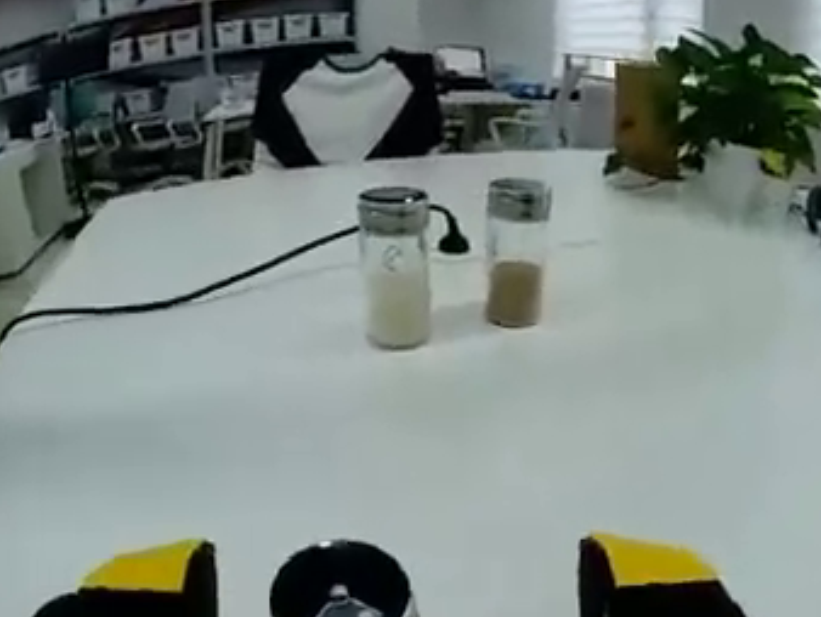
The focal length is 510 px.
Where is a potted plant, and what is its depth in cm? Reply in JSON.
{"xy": [751, 100], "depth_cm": 69.6}
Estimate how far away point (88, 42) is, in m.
2.610
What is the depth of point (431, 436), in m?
0.323
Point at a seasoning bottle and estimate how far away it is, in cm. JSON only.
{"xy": [518, 202], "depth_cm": 39.5}
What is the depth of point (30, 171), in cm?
279.7
